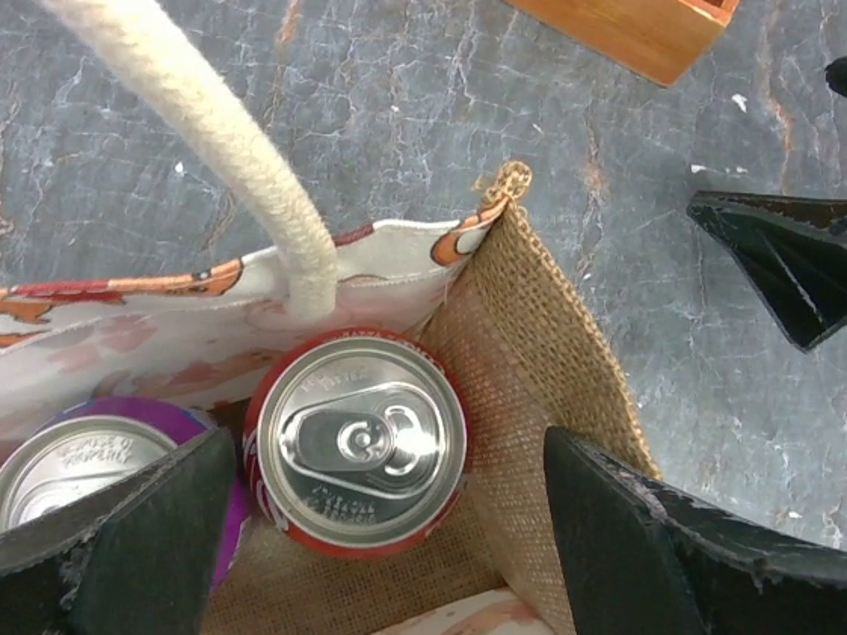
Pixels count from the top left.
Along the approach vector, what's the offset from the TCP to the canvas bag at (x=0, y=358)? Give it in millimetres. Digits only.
9
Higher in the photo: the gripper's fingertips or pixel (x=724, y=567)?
the gripper's fingertips
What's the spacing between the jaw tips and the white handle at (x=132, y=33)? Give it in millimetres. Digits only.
103
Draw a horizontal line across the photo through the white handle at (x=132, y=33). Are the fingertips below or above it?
below
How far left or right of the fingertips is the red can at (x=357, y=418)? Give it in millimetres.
left 7
